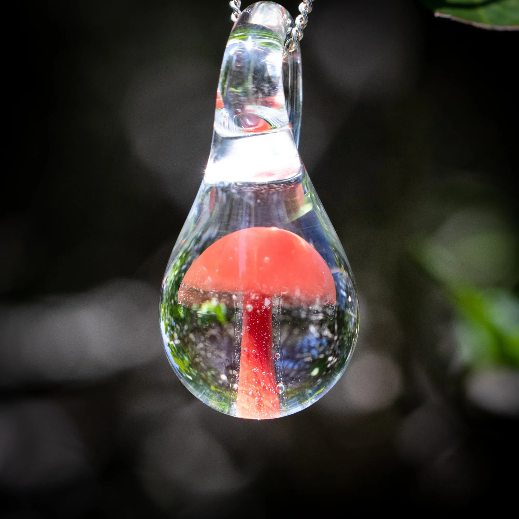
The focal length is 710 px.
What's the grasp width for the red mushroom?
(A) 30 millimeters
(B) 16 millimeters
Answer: (B)
